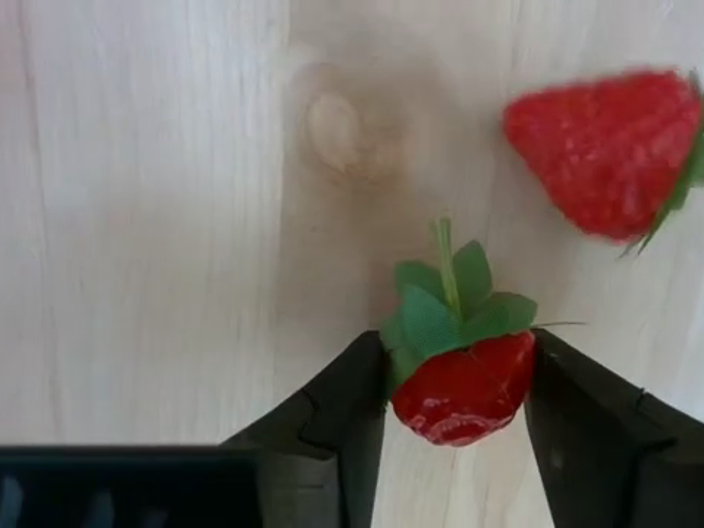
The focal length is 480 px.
Give me the depth of the red strawberry @ (x=462, y=385). Write "N/A" for anything that's not in the picture. Answer: Approx. 8.2 centimetres.
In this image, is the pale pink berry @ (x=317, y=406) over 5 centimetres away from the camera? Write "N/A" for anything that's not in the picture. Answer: N/A
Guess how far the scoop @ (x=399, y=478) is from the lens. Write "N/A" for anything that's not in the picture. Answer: N/A
